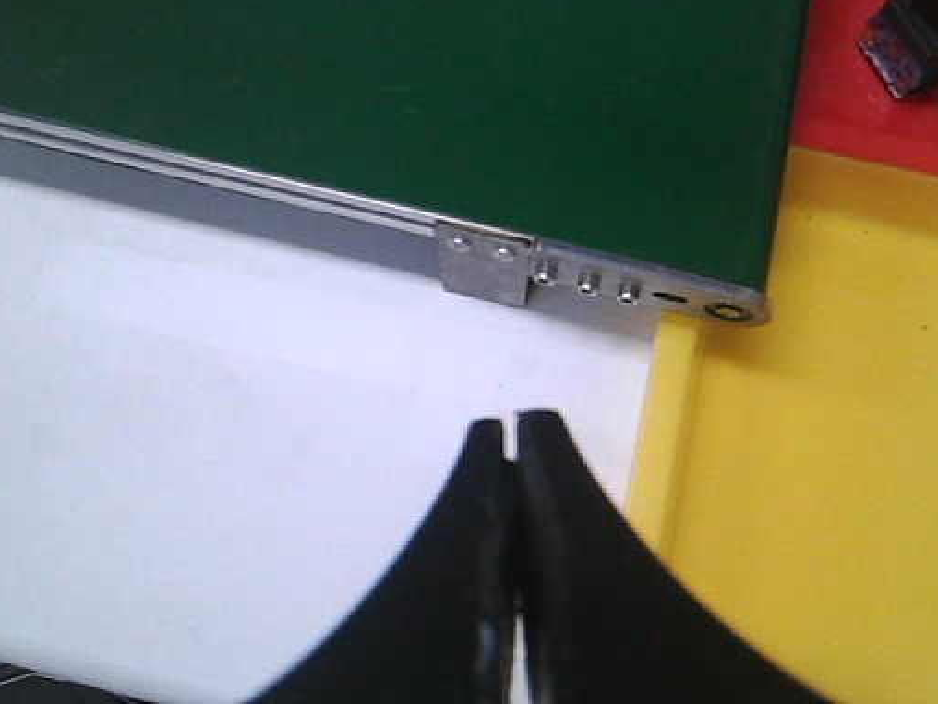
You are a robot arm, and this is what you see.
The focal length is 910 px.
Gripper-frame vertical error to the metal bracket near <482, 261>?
Down by 48 mm
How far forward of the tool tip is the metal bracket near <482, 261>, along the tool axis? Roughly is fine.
Approximately 197 mm
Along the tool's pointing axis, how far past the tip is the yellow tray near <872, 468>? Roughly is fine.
Approximately 191 mm
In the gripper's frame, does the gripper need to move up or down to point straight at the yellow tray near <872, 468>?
Down
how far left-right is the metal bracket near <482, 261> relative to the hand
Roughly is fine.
Left by 13 mm
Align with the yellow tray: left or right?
Right
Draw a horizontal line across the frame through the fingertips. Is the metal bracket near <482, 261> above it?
Yes
